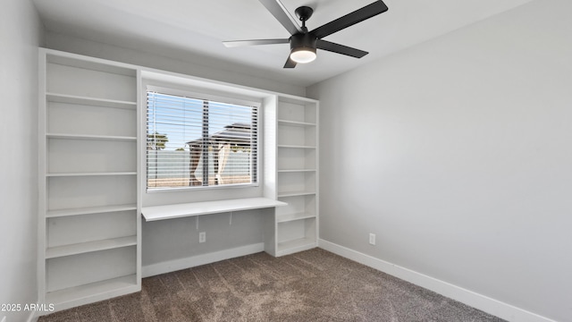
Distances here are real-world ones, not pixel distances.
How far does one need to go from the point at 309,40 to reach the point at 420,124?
154 centimetres

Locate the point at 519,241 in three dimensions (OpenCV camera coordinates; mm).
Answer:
(1851, 634, 2156)

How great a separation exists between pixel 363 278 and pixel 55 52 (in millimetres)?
3593

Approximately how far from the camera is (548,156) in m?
2.02

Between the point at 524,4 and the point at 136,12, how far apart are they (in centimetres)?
309

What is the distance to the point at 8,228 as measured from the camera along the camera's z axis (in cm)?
162

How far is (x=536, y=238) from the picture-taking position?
2070 millimetres

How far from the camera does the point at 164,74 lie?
283 centimetres

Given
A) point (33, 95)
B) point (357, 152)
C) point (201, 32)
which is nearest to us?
point (33, 95)

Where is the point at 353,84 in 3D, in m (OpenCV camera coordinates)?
(0.89, -1.00, 3.57)

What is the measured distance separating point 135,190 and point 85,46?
4.96ft

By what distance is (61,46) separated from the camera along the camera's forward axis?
8.53 feet

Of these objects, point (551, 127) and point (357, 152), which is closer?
point (551, 127)

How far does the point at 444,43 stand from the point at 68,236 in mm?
4020

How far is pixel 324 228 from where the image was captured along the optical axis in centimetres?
400

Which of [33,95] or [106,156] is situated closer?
[33,95]

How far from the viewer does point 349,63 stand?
11.0 feet

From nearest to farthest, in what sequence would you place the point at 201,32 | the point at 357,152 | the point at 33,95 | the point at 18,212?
the point at 18,212 → the point at 33,95 → the point at 201,32 → the point at 357,152

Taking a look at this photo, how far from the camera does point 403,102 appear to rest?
300 cm

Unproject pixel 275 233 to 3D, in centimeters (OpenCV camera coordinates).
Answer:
(-14, 96, 359)

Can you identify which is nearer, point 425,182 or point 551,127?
point 551,127

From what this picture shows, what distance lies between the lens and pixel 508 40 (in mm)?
2209

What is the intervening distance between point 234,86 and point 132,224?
189 centimetres
